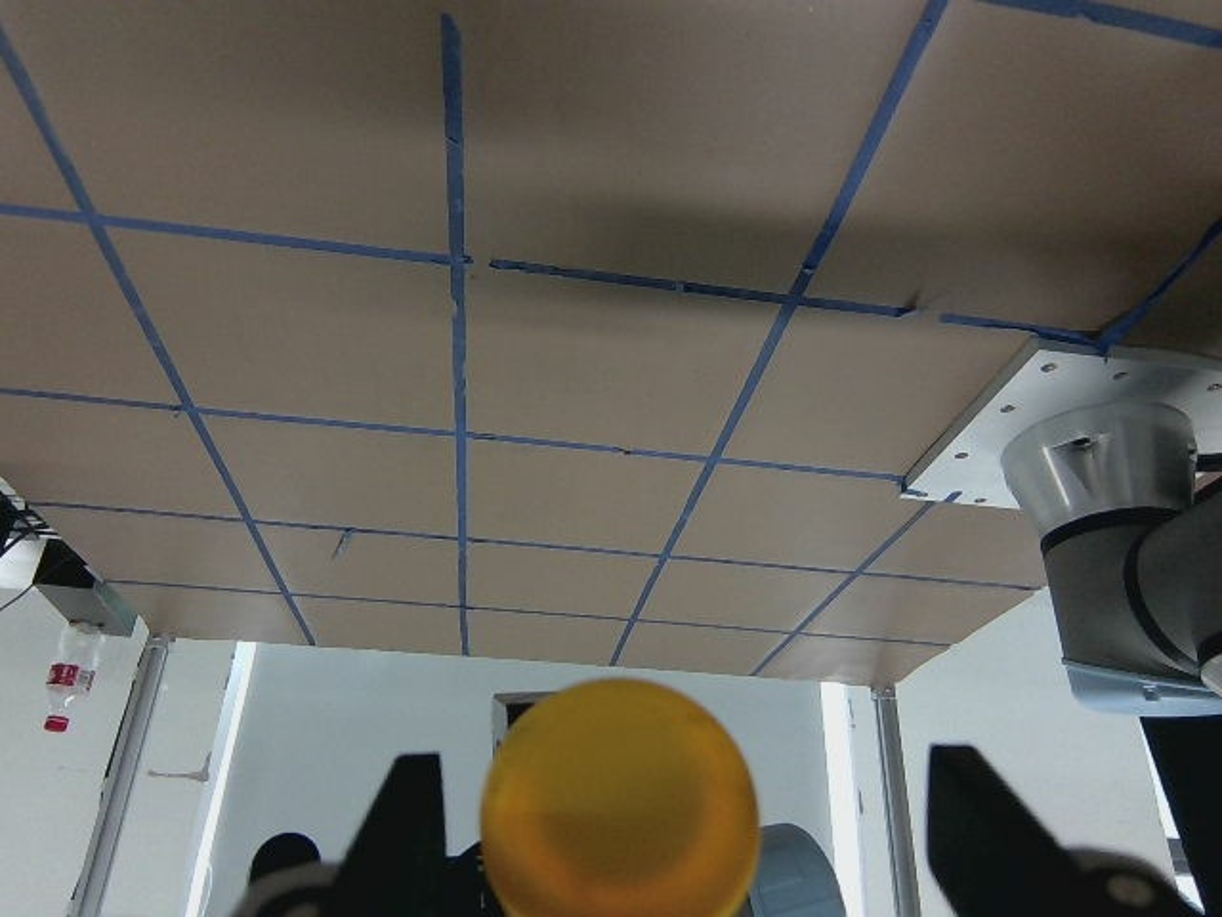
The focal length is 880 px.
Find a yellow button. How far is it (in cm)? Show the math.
Pixel: (621, 812)
Edges: (484, 798), (755, 798)
Size in the image = 755 − 484 = 271 px
True size ≈ 3.6 cm
Distance from the camera = focal length × true size / size in the image = 880 × 3.6 / 271 = 11.7 cm
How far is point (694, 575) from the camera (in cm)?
112.1
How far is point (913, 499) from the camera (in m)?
0.910
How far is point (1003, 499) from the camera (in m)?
0.890
